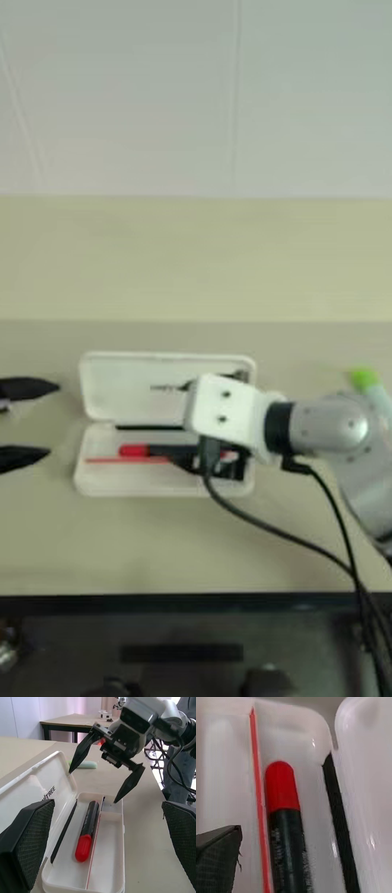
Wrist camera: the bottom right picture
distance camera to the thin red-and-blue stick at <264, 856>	158 millimeters.
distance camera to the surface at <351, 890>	167 millimeters.
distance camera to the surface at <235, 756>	192 millimeters.
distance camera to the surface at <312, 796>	198 millimeters.
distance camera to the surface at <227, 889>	92 millimeters.
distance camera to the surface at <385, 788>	172 millimeters.
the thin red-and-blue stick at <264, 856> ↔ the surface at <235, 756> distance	65 millimeters.
